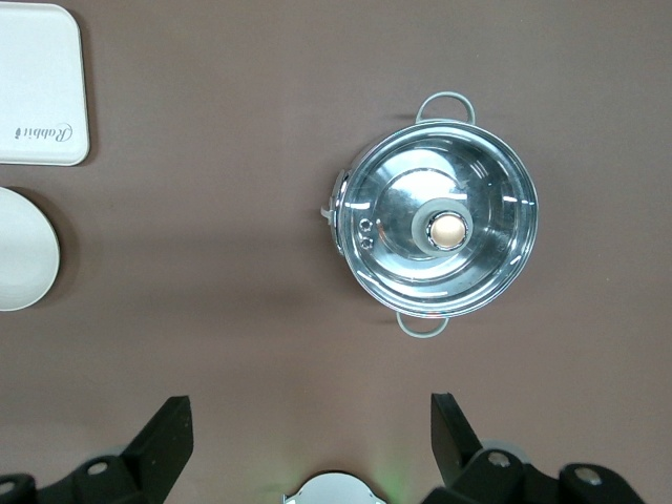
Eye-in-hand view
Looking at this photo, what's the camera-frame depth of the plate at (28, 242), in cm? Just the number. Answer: 63.4
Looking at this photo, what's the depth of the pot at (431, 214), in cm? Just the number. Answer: 45.4
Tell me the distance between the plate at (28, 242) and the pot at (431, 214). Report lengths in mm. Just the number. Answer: 619
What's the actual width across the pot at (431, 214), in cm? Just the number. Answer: 24.4
